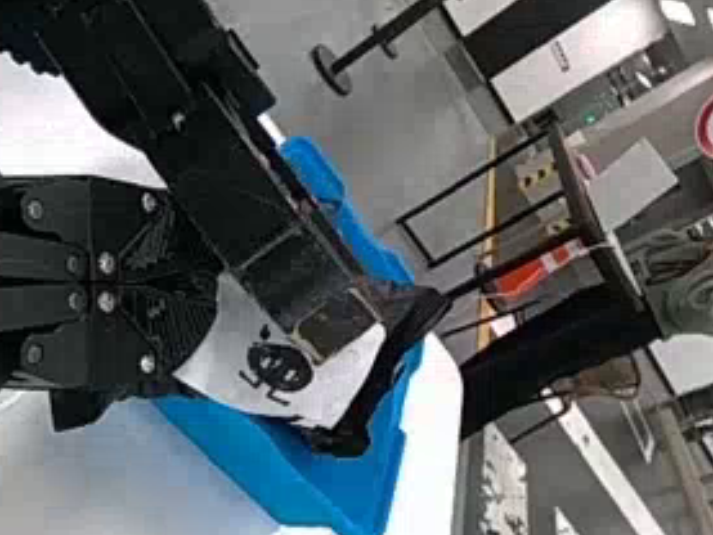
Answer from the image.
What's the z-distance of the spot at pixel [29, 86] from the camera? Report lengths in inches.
16.3 in
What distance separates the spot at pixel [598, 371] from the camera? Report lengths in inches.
92.9 in
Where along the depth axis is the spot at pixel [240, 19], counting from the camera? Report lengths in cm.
269.1 cm
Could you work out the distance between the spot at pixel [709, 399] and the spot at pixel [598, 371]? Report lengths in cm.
531.0 cm
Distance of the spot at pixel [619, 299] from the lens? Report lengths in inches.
67.1 in
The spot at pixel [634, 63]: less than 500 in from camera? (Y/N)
Y
